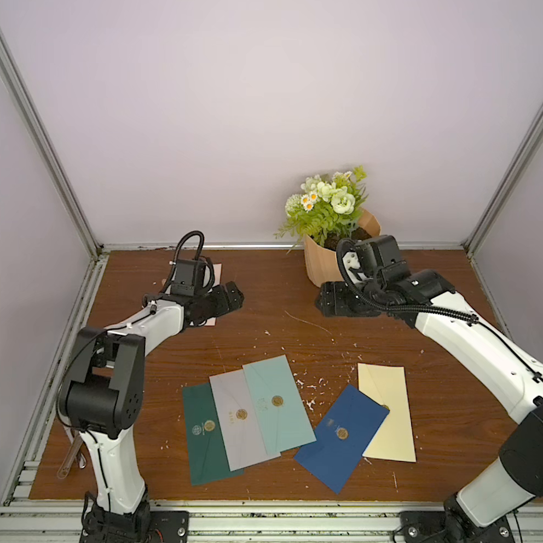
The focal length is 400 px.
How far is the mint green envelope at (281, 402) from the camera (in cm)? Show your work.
Endpoints: (260, 411), (302, 393)
Real size ≈ 10.4 cm
Size in pixels = √((302 - 260)² + (411 - 393)²) = 46 px
Distance = focal length · real size / size in pixels = 400 · 10.4 / 46 = 90.4 cm
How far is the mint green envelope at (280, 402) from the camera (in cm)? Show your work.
Endpoints: (262, 359), (299, 445)
Real size ≈ 21.4 cm
Size in pixels = √((299 - 262)² + (445 - 359)²) = 94 px
Distance = focal length · real size / size in pixels = 400 · 21.4 / 94 = 91.1 cm
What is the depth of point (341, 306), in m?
0.74
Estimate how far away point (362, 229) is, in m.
1.10
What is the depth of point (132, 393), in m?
0.54
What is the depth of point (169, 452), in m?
0.85
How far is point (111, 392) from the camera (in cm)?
52.4
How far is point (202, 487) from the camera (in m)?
0.81
